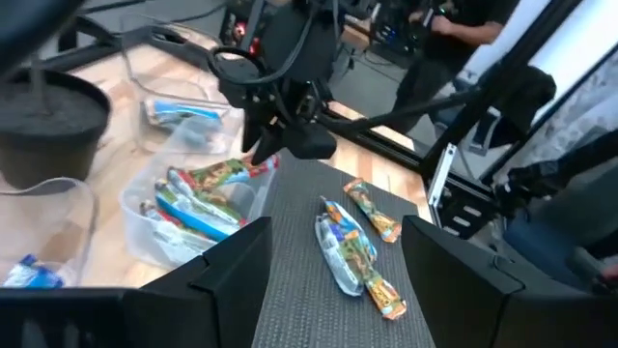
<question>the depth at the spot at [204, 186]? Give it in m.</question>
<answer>Approximately 0.426 m.</answer>
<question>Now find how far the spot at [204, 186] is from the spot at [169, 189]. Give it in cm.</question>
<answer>Approximately 5.5 cm.</answer>
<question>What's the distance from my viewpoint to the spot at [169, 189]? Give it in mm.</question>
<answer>Approximately 378 mm.</answer>
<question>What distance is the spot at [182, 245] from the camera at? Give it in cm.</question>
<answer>Approximately 35.0 cm.</answer>
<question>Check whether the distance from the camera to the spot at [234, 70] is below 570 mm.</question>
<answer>Yes.</answer>
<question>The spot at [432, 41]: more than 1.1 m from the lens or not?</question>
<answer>Yes.</answer>
